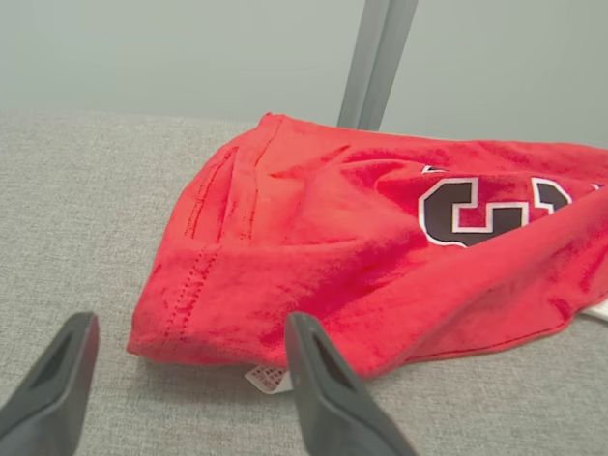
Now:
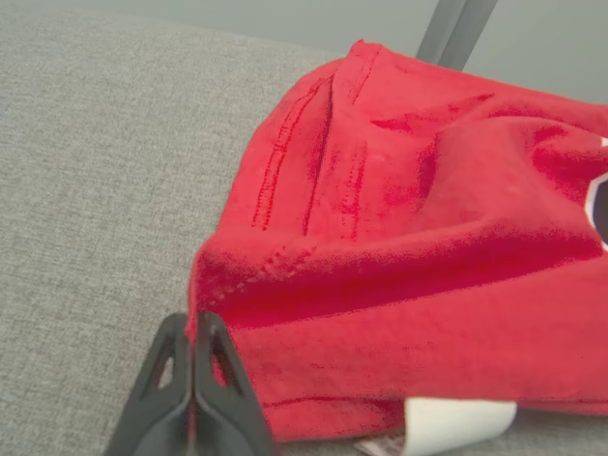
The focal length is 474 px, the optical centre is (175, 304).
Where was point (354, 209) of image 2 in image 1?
[248, 236]
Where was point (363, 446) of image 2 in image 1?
[248, 379]
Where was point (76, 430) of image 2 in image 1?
hidden
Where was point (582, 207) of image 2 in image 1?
[416, 217]
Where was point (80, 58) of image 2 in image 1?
[52, 150]
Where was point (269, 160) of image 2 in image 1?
[190, 210]
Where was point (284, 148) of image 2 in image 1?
[201, 200]
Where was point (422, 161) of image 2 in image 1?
[296, 198]
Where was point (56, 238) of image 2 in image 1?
[44, 275]
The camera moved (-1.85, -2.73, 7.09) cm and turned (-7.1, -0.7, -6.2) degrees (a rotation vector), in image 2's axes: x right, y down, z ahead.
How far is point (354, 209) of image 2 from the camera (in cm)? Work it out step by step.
Same point in image 1: (248, 236)
Lens distortion: small
Without the rotation = (248, 236) rotated by (7.1, 0.7, 6.2) degrees = (266, 184)
Parallax in x = 266 - 354 = -88 px
Pixels from centre = 266 - 175 = 91 px
Depth = (focal length * move right - pixels from centre * move ahead) / parallax = (474 * (-1.85) - 91 * 7.09) / (-88) = (-876.9 - 645.19) / (-88) = -1522.09 / (-88) = 17.3 cm
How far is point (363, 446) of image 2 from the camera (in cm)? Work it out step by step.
Same point in image 1: (248, 379)
Lens distortion: small
Without the rotation = (248, 379) rotated by (7.1, 0.7, 6.2) degrees = (248, 327)
Parallax in y = 327 - 446 = -119 px
Pixels from centre = 327 - 304 = 23 px
Depth = (focal length * move down - pixels from centre * move ahead) / parallax = (474 * (-2.73) - 23 * 7.09) / (-119) = (-1294.02 - 163.07) / (-119) = -1457.09 / (-119) = 12.2 cm
